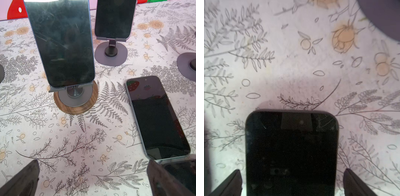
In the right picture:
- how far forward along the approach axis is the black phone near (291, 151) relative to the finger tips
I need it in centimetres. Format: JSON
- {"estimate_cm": 0.9}
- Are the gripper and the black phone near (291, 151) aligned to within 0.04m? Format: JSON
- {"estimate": true}
